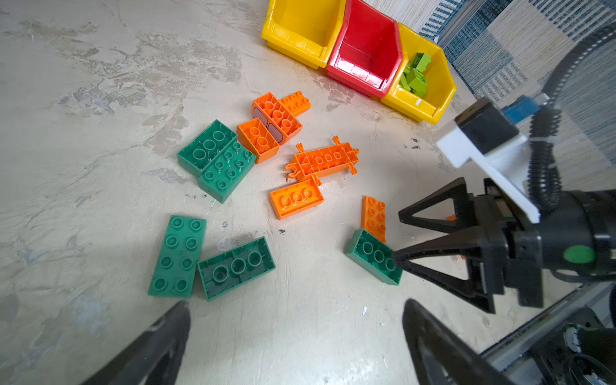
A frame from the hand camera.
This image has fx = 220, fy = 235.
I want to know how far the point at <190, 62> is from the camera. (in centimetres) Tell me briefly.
31.6 cm or so.

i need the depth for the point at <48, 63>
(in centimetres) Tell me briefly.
24.4 cm.

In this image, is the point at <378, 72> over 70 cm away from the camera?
no

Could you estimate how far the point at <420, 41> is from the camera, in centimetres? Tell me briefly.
About 46.5 cm from the camera.

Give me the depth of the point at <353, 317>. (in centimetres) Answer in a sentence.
I'd say 23.3 cm.

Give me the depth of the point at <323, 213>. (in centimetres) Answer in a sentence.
The camera is 28.0 cm from the point at <323, 213>.

